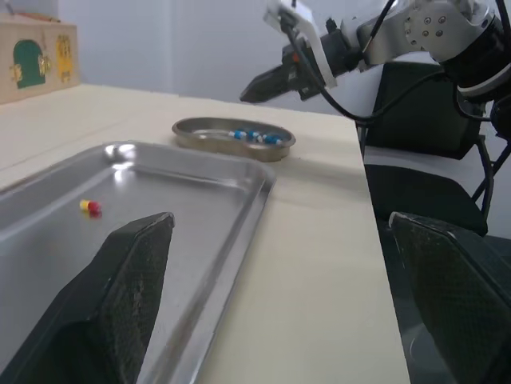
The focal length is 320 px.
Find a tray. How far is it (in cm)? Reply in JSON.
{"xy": [188, 136], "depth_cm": 41.7}
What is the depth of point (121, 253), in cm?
6.8
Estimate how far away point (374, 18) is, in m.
0.31
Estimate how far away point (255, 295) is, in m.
0.21
